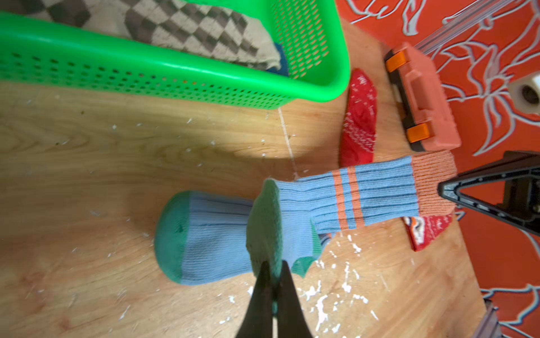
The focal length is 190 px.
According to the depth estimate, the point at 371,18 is 20.0 inches from the camera.
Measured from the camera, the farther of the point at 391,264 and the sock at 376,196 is the point at 391,264.
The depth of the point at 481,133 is 20.6 inches.
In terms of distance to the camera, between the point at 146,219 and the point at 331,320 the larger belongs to the point at 331,320.
